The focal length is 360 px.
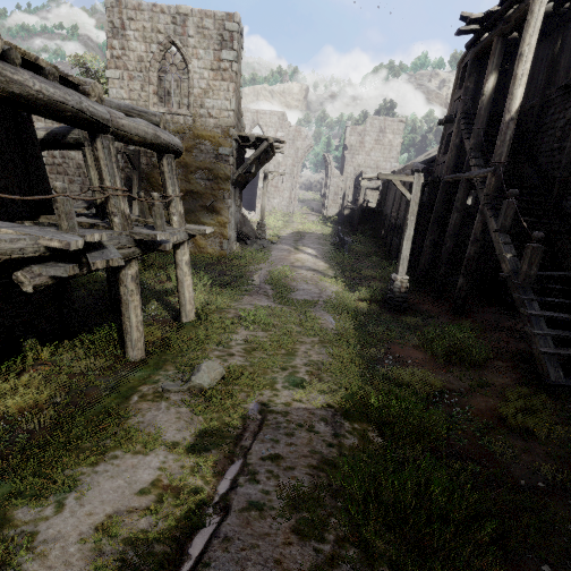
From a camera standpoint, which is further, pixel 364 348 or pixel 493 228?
pixel 493 228

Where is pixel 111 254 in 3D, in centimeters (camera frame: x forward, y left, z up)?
(632, 297, 52)

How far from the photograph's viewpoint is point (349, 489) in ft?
14.0

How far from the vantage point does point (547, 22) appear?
14.1 metres

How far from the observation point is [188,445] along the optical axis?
16.4 feet

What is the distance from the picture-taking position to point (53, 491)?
408 cm

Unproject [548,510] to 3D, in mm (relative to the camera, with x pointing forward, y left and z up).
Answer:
(4499, -3433, -2934)

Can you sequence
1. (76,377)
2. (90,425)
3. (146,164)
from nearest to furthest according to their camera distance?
1. (90,425)
2. (76,377)
3. (146,164)

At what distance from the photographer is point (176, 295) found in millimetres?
13736

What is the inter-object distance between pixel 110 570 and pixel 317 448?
2873mm

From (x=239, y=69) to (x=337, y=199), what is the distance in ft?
81.2

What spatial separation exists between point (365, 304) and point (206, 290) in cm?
604

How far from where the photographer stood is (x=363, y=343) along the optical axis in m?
9.09

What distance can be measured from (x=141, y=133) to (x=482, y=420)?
8.98 metres

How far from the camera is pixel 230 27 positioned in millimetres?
17471

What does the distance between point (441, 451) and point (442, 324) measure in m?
7.36

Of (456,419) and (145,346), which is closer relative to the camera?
(456,419)

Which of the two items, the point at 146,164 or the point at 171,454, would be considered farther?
the point at 146,164

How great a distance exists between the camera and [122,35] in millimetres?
17598

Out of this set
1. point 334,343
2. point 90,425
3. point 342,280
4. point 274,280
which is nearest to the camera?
point 90,425

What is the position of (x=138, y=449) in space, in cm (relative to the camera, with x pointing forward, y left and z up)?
(486, 199, -223)

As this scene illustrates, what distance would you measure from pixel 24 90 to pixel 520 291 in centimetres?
1104

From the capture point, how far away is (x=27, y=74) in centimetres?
546
